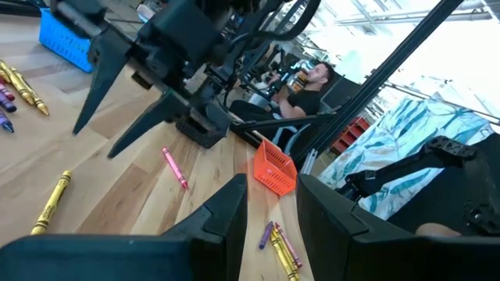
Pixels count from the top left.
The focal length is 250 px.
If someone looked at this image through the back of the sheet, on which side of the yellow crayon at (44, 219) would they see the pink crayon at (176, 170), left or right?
left
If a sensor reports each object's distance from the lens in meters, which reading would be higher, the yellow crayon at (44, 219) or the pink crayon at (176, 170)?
the pink crayon
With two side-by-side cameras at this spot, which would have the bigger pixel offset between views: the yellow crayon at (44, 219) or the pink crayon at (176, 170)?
the yellow crayon
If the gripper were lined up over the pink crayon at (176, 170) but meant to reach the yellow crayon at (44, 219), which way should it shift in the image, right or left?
left
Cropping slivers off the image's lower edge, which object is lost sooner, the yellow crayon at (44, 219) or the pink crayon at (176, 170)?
the yellow crayon
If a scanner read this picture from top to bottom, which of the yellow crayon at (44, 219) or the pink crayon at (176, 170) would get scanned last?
the yellow crayon
